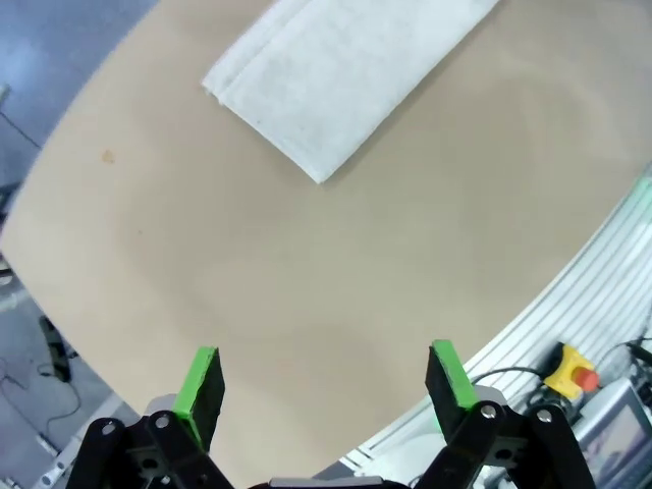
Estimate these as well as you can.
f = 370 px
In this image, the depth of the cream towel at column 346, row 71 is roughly 37.1 cm.
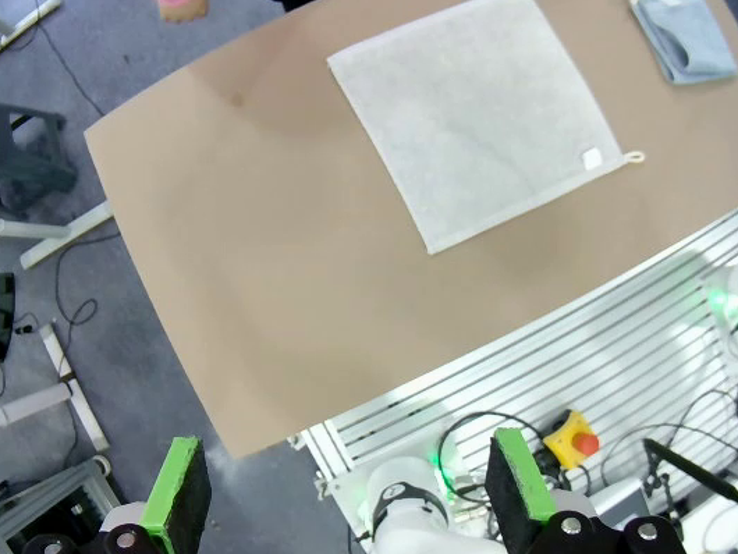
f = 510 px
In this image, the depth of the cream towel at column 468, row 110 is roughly 72.7 cm.
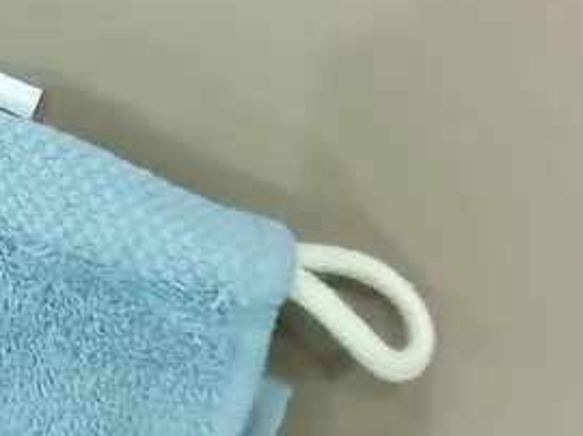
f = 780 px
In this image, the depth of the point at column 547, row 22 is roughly 13.6 cm.
